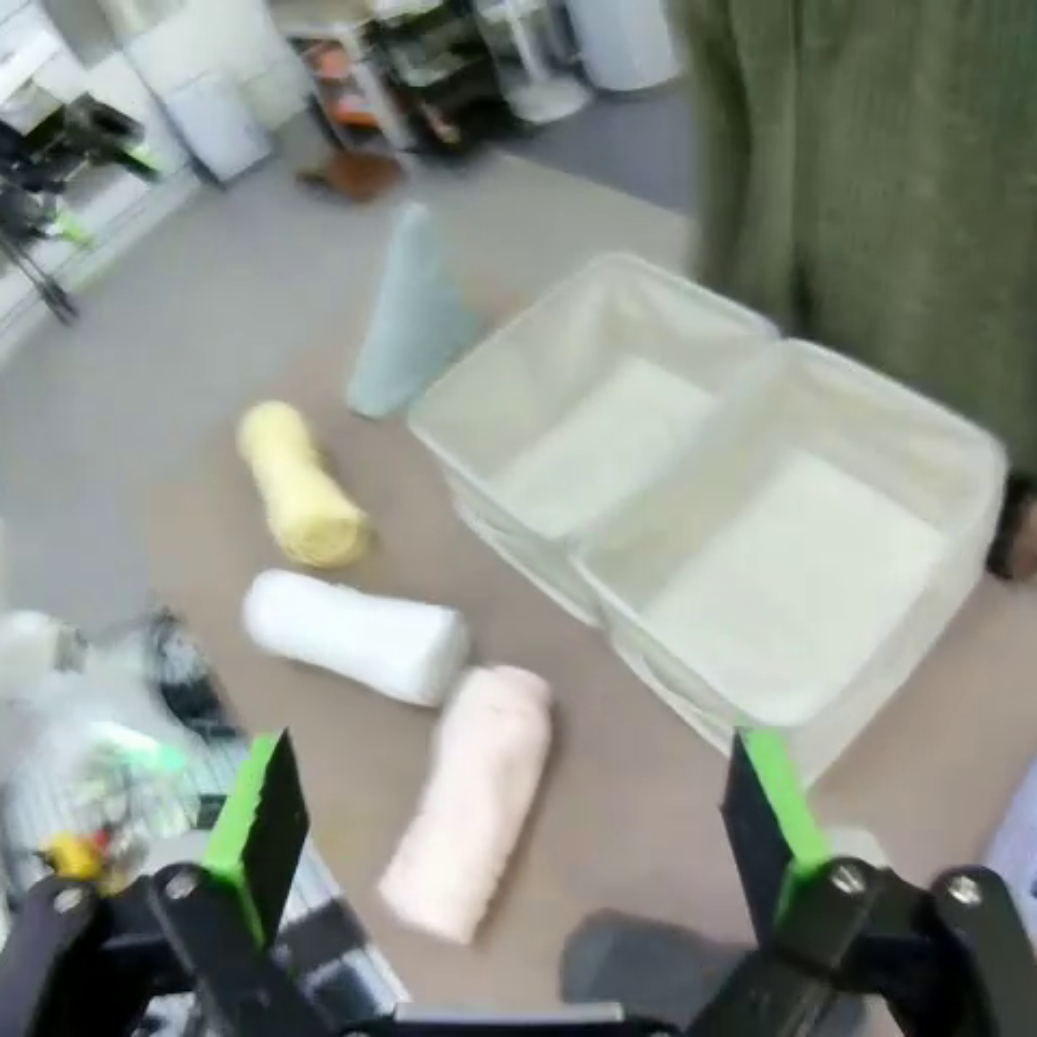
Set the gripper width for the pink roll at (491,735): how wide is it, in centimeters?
8.1 centimeters.
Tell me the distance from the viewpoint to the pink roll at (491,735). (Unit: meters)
0.583 meters.
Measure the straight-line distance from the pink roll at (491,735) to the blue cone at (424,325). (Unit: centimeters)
49.9 centimeters.
